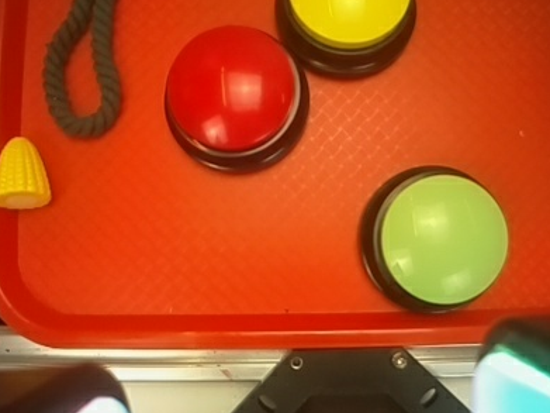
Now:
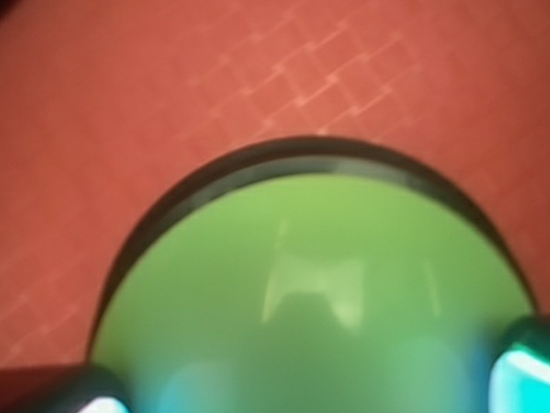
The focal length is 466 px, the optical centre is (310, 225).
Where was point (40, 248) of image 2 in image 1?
[327, 224]
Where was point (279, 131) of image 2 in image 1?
[401, 168]
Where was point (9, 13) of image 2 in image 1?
[298, 144]
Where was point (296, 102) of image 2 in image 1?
[404, 157]
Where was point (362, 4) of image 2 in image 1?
[419, 119]
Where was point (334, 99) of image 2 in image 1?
[416, 153]
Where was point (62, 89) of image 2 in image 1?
[324, 168]
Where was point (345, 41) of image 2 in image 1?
[416, 133]
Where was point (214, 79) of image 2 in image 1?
[375, 155]
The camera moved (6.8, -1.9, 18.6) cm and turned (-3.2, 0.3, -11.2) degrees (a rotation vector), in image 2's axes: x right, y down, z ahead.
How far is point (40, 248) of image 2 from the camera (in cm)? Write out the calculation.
In image 1: (327, 224)
Lens distortion: too large to triangulate
Depth by eye ≈ 9.8 cm
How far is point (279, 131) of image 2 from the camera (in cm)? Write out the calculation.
In image 1: (401, 168)
Lens distortion: small
With the camera's turn undone = (401, 168) rotated by (3.2, -0.3, 11.2) degrees = (411, 160)
Parallax in x = 411 - 279 = 132 px
Pixels from centre = 411 - 310 = 101 px
Depth = (focal length * move right - pixels from centre * move ahead) / parallax = (466 * 6.8 - 101 * 18.6) / 132 = (3168.8 - 1878.6) / 132 = 1290.2 / 132 = 9.8 cm
